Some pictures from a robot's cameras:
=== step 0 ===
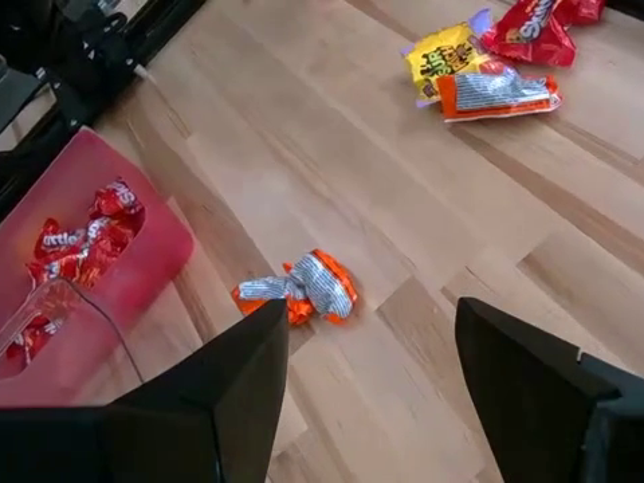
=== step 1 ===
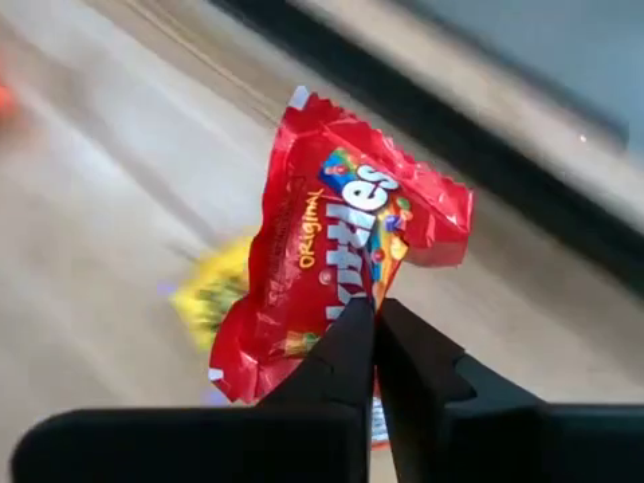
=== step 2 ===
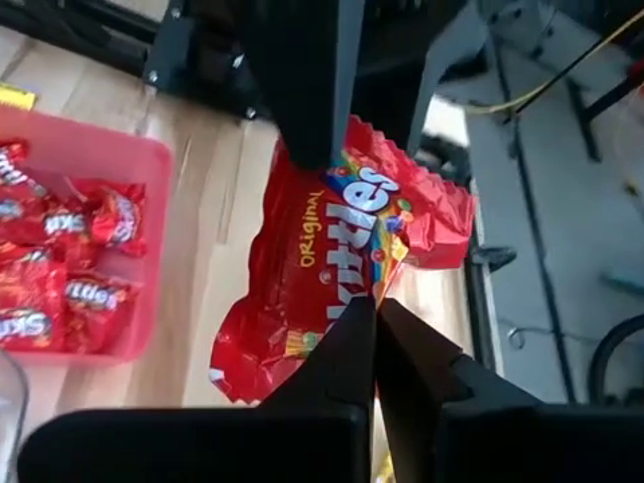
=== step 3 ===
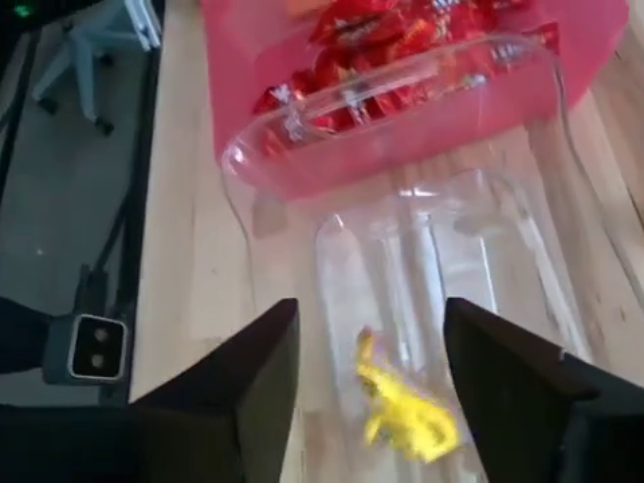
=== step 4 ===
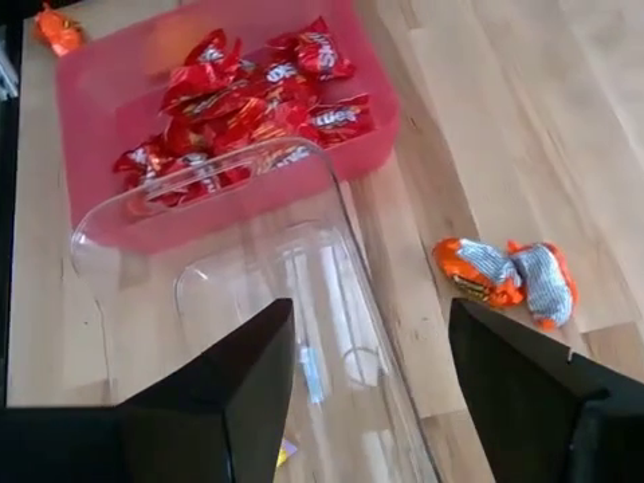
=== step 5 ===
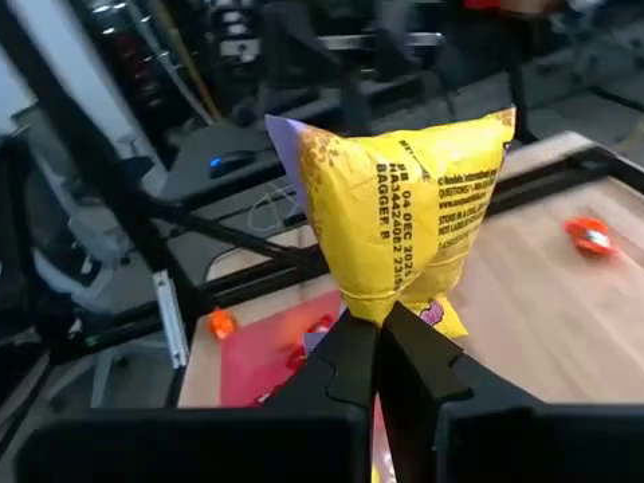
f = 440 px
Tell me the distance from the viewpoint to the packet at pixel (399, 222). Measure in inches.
3.5 inches

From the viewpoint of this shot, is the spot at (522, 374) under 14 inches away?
no

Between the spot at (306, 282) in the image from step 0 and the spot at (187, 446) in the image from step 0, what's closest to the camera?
the spot at (187, 446) in the image from step 0

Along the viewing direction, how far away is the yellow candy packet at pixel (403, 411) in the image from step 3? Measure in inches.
8.9 inches

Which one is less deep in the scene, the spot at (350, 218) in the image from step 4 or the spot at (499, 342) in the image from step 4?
the spot at (499, 342) in the image from step 4

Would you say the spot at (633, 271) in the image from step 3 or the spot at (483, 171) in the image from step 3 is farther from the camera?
the spot at (483, 171) in the image from step 3

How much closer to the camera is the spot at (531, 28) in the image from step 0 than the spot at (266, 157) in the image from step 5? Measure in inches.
32.3 inches

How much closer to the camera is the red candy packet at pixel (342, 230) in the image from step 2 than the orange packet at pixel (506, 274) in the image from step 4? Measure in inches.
7.4 inches

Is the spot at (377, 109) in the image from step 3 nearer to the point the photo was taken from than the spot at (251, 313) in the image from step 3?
yes

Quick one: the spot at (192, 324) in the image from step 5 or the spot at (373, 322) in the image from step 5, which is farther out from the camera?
the spot at (192, 324) in the image from step 5

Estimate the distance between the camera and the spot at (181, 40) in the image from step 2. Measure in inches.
19.2 inches

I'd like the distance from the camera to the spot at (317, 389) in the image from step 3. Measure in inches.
11.1 inches

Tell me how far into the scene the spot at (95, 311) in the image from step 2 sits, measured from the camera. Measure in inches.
13.6 inches

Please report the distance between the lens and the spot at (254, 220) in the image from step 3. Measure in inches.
13.6 inches

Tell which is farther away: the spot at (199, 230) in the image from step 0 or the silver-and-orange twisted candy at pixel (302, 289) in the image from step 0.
the spot at (199, 230) in the image from step 0

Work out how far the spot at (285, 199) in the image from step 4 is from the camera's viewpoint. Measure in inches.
14.0 inches

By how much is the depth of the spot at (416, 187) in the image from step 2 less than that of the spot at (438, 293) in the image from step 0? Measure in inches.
6.7 inches

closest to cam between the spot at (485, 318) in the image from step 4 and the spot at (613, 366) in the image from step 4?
the spot at (485, 318) in the image from step 4

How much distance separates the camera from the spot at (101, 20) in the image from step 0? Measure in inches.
24.3 inches

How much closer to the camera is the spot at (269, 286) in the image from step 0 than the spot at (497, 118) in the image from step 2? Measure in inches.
84.3 inches

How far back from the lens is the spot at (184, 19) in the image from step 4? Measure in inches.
15.1 inches

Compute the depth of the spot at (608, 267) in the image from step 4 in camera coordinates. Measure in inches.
12.0 inches

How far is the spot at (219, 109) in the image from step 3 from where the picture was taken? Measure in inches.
12.3 inches

